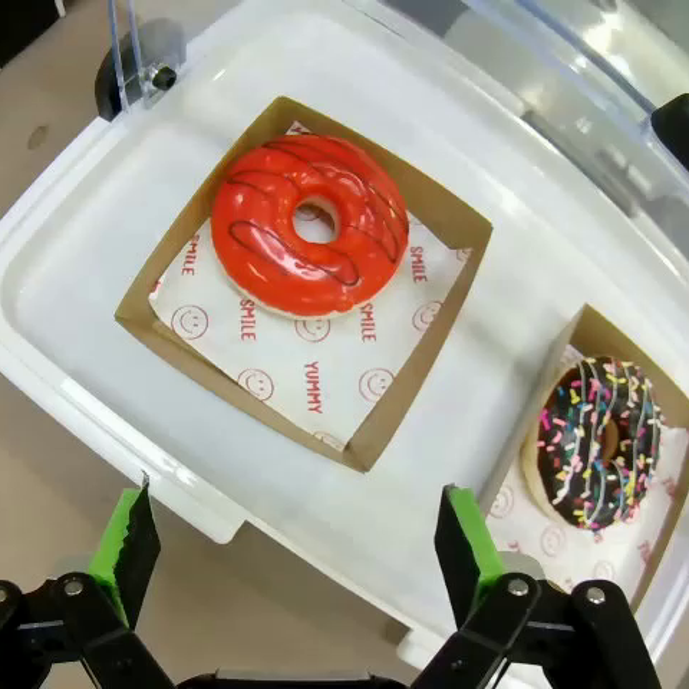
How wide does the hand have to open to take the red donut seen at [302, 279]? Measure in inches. 3.4in.
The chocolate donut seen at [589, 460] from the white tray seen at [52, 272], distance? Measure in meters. 0.281m.
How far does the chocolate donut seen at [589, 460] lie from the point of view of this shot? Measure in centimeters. 22.3cm.
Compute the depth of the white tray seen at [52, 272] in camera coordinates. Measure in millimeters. 236mm.
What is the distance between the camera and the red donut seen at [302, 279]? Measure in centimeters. 22.5cm.
